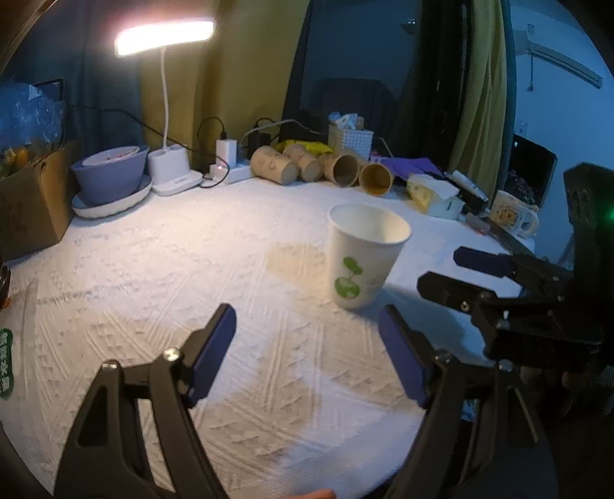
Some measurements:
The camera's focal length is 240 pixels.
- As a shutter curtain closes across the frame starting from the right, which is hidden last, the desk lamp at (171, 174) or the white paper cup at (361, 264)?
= the desk lamp
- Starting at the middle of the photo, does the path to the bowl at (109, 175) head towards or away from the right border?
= away from
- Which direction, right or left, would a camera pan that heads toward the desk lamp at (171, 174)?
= left
